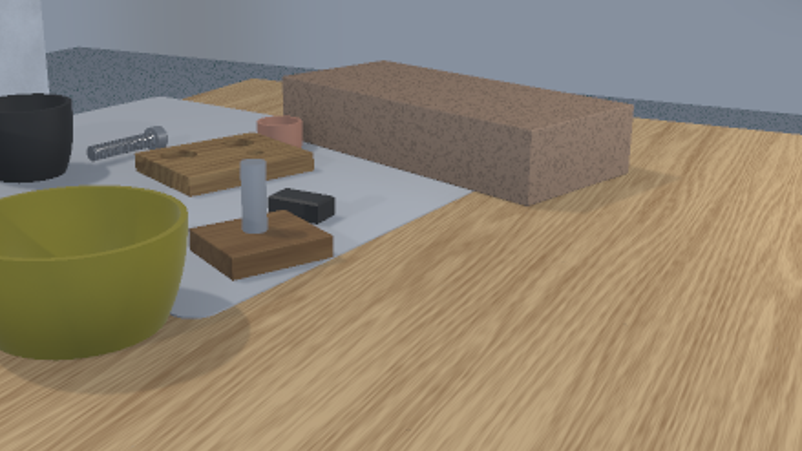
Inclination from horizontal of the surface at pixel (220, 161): 1°
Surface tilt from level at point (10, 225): 83°
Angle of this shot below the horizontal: 19°
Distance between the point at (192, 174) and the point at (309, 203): 102 millimetres
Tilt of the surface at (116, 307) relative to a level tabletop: 77°
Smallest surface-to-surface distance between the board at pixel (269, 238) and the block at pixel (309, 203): 17 millimetres
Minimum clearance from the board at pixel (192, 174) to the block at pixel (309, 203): 58 millimetres
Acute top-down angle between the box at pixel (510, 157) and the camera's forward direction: 45°
